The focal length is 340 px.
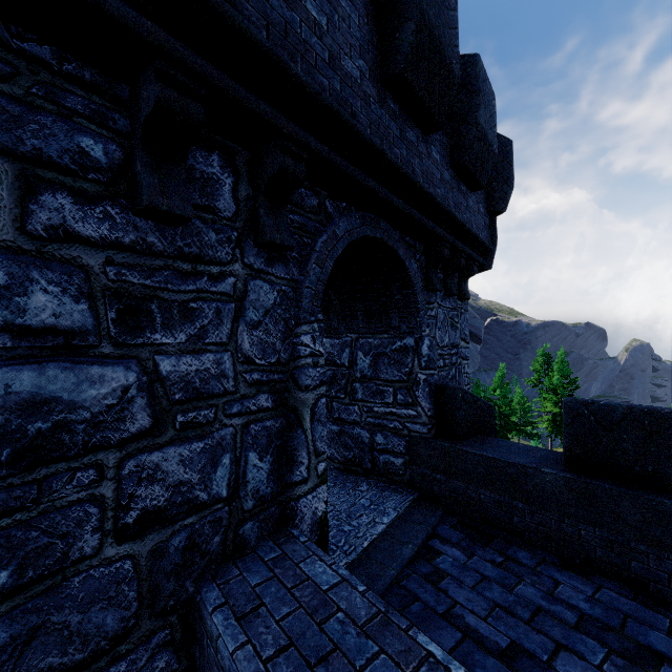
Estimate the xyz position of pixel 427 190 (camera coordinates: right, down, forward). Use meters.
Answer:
(1.34, -2.12, 4.89)

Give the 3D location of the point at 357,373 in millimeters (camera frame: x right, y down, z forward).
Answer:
(425, 736, 6633)

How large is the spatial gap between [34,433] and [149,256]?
1.21m

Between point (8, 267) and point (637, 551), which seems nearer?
point (8, 267)

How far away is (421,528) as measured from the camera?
15.8 ft

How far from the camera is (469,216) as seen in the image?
6.92 m

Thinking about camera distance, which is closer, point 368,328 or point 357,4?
point 357,4

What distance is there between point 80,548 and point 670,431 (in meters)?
5.32

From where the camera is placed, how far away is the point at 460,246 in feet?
21.6

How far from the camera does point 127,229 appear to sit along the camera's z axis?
216 centimetres

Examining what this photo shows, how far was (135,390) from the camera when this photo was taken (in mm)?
2186

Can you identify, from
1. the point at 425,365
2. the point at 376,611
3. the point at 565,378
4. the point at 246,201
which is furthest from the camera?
the point at 565,378

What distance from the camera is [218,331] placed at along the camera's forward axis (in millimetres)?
2688

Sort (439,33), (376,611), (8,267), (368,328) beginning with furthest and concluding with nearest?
(368,328) → (439,33) → (376,611) → (8,267)

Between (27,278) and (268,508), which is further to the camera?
(268,508)

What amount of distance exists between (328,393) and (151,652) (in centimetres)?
504

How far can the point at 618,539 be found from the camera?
3.76m

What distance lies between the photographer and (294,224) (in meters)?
3.42

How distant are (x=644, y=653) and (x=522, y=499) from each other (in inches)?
66.9

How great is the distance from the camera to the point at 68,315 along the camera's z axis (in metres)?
1.91

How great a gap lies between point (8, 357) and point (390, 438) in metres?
5.53

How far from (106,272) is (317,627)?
254 centimetres

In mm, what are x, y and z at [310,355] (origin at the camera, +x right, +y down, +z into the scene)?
(-252, 190, 3293)
